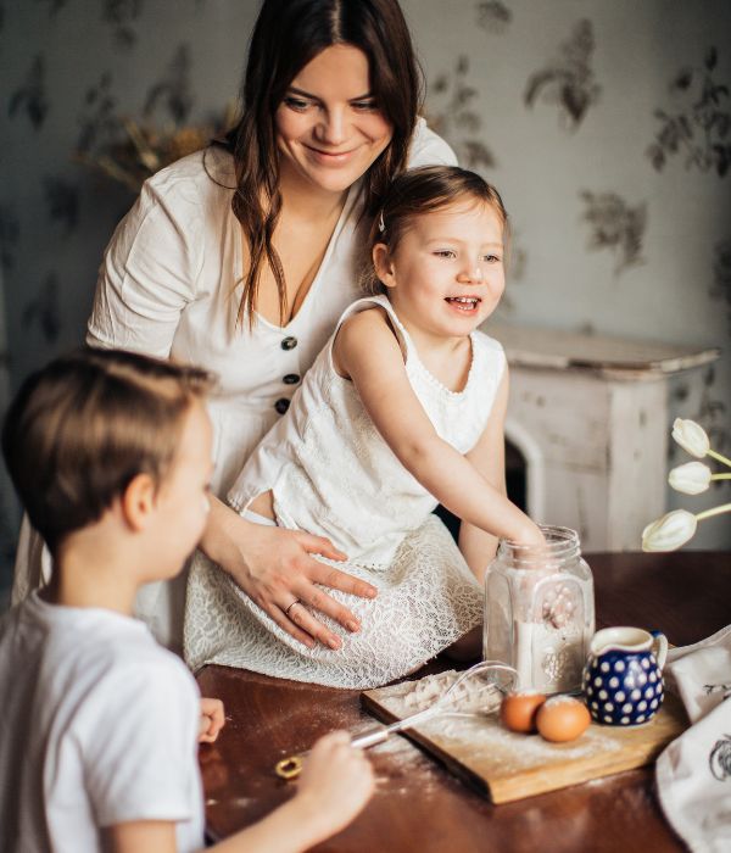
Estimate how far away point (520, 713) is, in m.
1.10
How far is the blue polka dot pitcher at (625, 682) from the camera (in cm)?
110.4
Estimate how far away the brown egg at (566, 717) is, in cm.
107.4
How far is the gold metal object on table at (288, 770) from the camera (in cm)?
106.2
